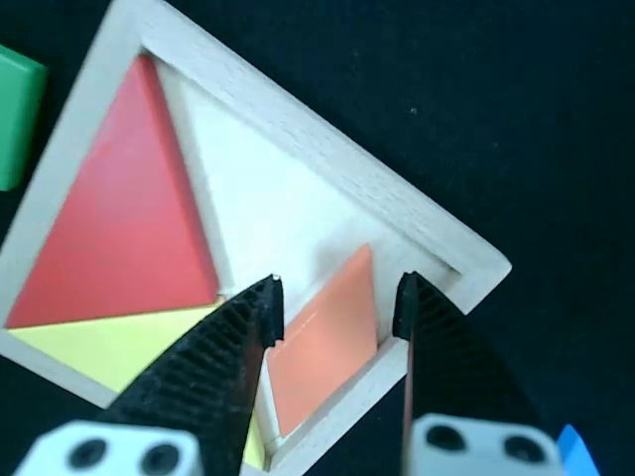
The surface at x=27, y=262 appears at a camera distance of 128 mm.
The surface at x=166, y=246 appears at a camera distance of 126 mm.
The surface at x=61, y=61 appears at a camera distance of 115 mm.
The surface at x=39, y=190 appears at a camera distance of 121 mm.
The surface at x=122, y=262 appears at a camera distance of 127 mm.
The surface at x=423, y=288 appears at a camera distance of 118 mm.
